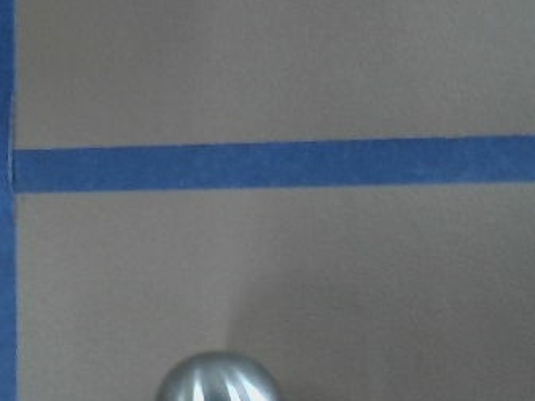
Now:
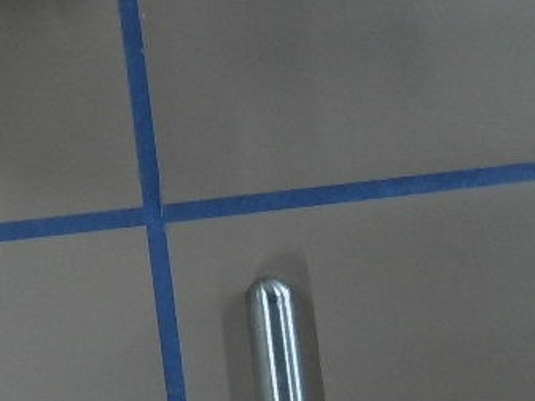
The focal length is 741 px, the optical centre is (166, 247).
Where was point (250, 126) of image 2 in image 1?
out of view
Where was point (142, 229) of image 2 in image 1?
out of view
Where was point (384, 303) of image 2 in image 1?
out of view
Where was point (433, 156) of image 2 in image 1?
out of view
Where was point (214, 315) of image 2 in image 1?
out of view
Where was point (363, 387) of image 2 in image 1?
out of view
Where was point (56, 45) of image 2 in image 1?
out of view
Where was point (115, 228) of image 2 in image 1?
out of view
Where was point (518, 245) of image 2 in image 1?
out of view
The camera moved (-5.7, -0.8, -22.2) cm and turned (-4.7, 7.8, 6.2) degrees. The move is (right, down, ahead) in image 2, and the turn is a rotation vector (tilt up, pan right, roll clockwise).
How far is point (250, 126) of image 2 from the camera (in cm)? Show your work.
Match in image 1: out of view, so can't triangulate
Depth by eye ~ 38.0 cm
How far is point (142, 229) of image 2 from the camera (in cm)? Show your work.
Match in image 1: out of view, so can't triangulate
Depth by eye ~ 38.2 cm
